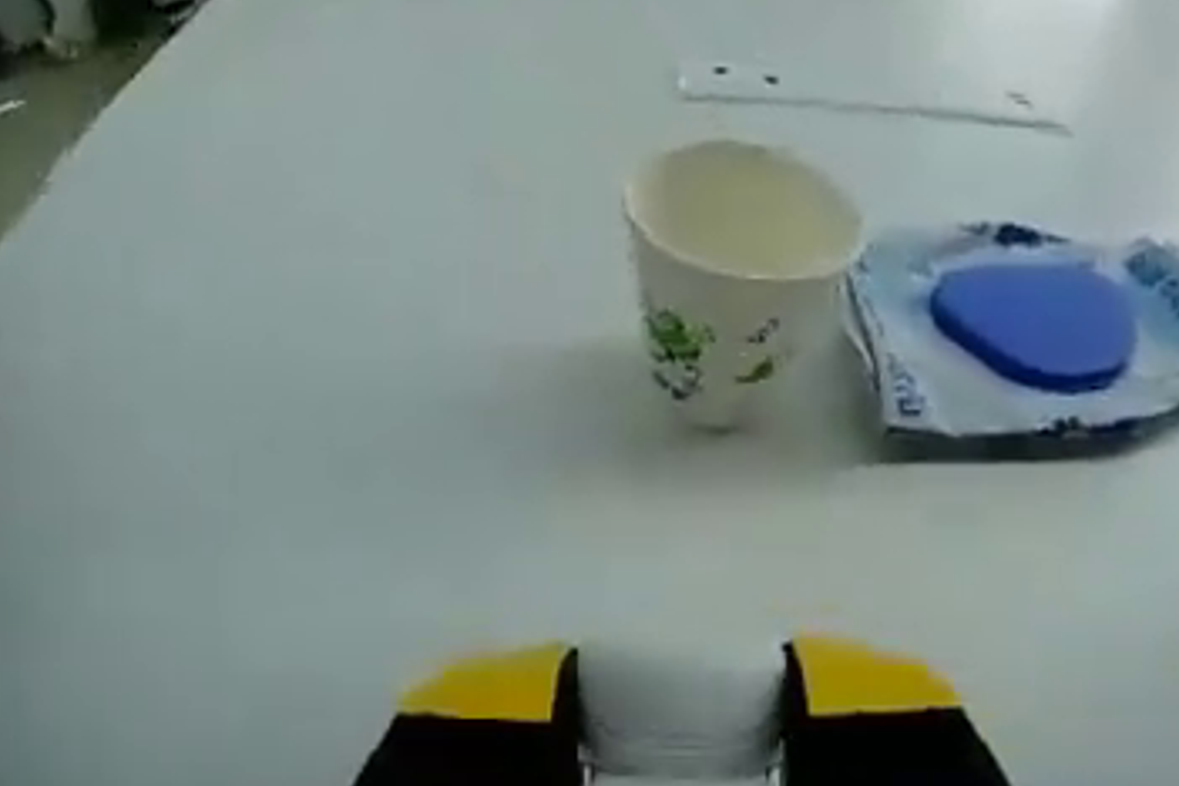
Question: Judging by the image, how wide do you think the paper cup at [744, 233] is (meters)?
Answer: Around 0.062 m, I'd say.

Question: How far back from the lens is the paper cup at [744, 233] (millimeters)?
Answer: Maybe 243 mm.

